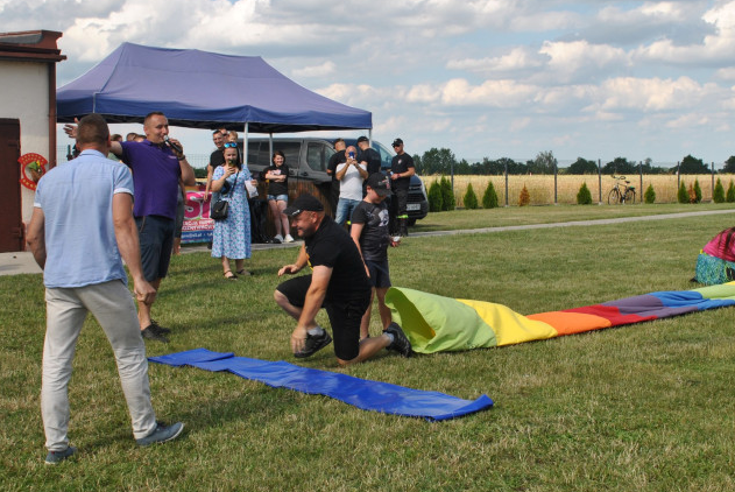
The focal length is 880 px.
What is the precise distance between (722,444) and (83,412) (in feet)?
12.6

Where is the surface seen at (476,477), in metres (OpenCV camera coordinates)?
(0.54, 1.14, 4.35)

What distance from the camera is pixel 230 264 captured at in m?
12.8

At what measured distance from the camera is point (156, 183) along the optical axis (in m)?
8.31

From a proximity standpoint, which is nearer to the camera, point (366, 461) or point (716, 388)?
point (366, 461)

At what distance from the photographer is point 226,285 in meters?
11.4

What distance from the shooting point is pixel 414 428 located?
16.8ft

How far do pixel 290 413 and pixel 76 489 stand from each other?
1.48 m

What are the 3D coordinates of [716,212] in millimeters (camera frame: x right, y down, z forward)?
(11436, -1083, 28279)

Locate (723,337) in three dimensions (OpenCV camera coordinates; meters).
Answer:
(3.12, 0.80, 7.57)

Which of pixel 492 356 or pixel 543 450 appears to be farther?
pixel 492 356

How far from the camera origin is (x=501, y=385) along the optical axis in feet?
20.0

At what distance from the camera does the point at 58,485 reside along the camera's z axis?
14.6ft

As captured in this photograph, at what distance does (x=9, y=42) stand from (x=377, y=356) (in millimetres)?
11761

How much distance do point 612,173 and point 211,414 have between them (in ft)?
130

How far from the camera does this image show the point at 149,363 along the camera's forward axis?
7098mm

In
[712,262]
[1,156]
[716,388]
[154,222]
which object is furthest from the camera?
[1,156]

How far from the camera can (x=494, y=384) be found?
6.14m

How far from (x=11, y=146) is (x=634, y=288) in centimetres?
1091

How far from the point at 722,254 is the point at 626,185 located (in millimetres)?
31577

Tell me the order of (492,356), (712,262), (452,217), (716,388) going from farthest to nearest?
1. (452,217)
2. (712,262)
3. (492,356)
4. (716,388)

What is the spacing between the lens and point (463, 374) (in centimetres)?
645
